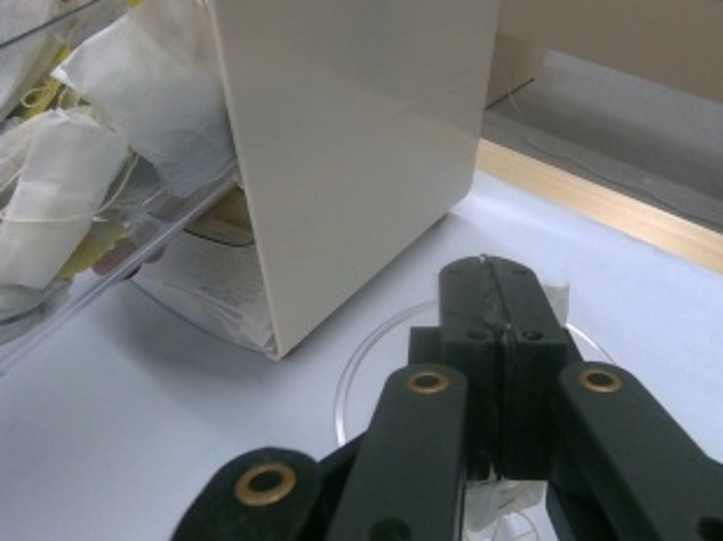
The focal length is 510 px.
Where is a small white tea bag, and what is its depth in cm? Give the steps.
Position in the image: (78, 152)
Opposite edges: (9, 283), (94, 120)
Apparent span = √((94 − 9)² + (283 − 120)²) = 184 px
True span ≈ 4.1 cm
Depth = focal length × true span / apparent span = 510 × 4.1 / 184 = 11.4 cm
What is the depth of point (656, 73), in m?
1.347
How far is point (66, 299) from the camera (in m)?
0.124
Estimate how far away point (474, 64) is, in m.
0.243
